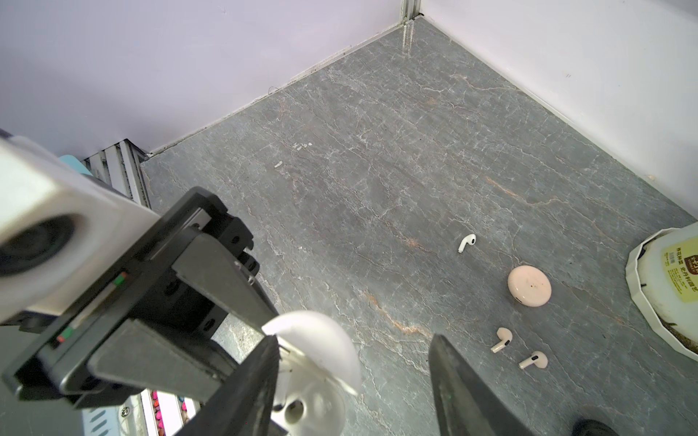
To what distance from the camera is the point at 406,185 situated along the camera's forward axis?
1.364ft

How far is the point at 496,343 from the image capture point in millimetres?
313

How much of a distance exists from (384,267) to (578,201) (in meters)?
0.321

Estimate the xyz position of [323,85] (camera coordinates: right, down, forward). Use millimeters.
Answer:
(-65, -253, 532)

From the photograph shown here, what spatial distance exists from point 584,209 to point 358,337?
0.387 metres

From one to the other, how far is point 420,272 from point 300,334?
28.6 cm

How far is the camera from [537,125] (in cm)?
44.8

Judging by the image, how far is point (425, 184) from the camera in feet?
1.358

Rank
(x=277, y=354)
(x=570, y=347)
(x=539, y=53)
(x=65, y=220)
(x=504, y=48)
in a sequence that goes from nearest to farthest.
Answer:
(x=65, y=220), (x=277, y=354), (x=570, y=347), (x=539, y=53), (x=504, y=48)

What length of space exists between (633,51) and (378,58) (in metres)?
0.417

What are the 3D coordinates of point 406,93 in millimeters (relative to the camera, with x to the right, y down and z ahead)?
(109, -223, 503)

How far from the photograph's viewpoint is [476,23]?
0.526 m

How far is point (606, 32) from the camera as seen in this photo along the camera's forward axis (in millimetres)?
372

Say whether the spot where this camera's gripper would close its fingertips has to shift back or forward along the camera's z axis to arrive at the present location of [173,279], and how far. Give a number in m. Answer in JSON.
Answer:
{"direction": "forward", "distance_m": 0.023}

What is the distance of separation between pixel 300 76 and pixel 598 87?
0.557m

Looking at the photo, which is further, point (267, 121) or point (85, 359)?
point (267, 121)

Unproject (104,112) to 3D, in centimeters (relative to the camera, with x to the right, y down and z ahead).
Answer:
(-43.9, -16.0, 43.1)

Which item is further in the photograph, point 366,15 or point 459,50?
point 366,15

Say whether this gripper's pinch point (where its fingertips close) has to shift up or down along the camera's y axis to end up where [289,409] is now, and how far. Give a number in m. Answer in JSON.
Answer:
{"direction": "down", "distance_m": 0.023}

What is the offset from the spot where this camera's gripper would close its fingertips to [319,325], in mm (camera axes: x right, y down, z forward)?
(-13, -6, 6)

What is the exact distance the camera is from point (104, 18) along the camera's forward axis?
356 millimetres

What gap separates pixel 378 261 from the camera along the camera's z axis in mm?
367

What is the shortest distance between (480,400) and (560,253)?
0.393 metres

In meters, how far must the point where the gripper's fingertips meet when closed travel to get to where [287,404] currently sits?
0.032

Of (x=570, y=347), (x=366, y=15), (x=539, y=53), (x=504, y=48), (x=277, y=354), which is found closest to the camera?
(x=277, y=354)

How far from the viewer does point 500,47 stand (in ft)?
1.660

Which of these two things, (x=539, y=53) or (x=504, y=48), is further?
(x=504, y=48)
